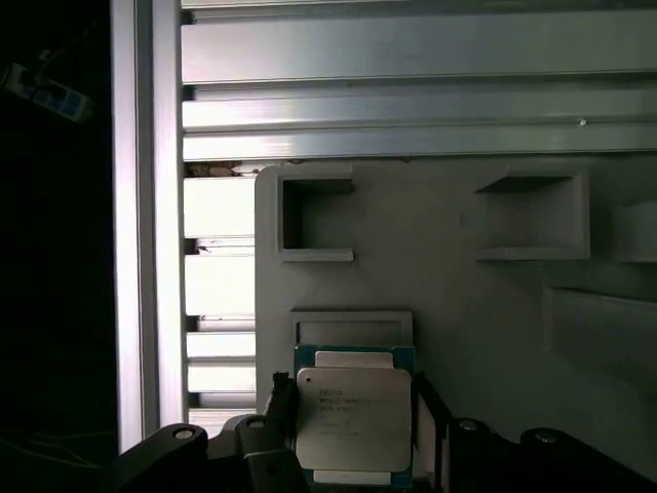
Question: Which one is more in the foreground, the point at (87,241) or the point at (517,205)? Answer in a sentence.
Answer: It looks like the point at (517,205) is nearer.

Question: Not the pixel distance, the real one: how far is the point at (581,427) from the point at (529,36)? Answer in a sentence.
Answer: I'd say 19.6 cm.

Question: Estimate depth: the point at (581,427). Answer in a sentence.
Answer: I'd say 19.7 cm.

Question: I'm trying to figure out if the point at (53,423) or the point at (305,30) is closer to the camera. Which? Answer in a sentence.
Answer: The closer one is the point at (305,30).

Question: Need depth of the point at (594,29) from the camera. Answer in a sentence.
Answer: I'd estimate 20.1 cm.

